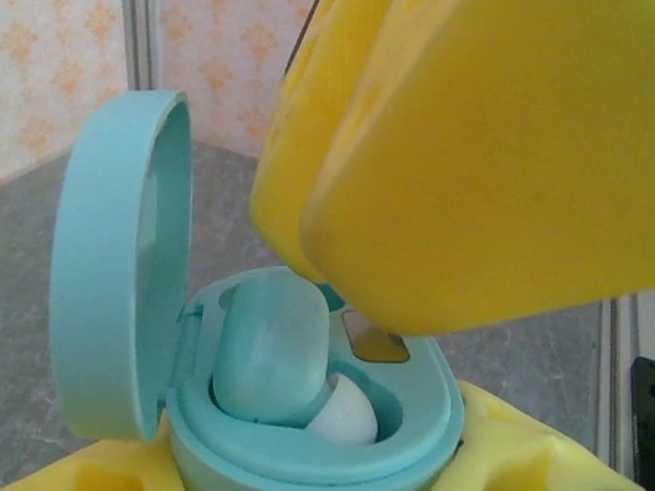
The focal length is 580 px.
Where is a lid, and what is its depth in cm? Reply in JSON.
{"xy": [124, 213], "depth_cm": 5.6}
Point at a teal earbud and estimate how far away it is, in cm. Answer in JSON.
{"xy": [270, 369], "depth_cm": 7.1}
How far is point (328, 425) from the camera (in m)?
0.069
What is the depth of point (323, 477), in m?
0.061
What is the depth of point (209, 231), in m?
0.680
